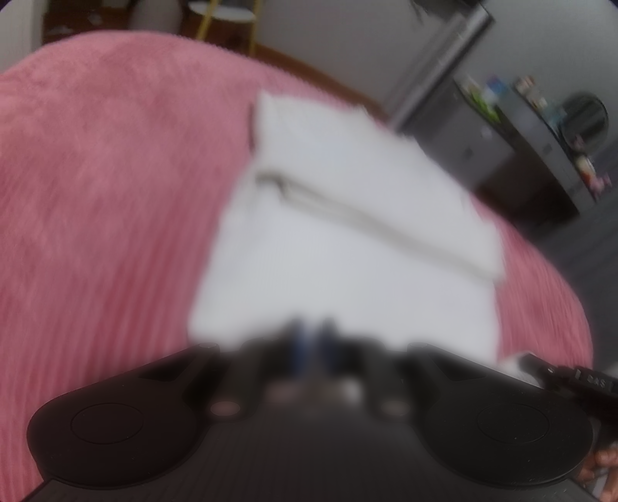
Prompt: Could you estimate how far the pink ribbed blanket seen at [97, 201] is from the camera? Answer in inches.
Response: 8.0

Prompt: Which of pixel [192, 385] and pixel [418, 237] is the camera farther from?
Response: pixel [418, 237]

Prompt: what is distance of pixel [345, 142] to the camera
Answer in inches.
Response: 15.5

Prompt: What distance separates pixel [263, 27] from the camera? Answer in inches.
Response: 54.2

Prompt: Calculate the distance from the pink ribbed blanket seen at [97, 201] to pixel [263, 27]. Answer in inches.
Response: 71.5

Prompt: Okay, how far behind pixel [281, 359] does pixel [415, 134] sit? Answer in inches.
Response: 55.4

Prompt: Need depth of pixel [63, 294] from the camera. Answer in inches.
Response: 6.2

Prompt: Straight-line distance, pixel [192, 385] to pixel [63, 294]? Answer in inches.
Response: 7.0

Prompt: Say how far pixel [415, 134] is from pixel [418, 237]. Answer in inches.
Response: 56.5

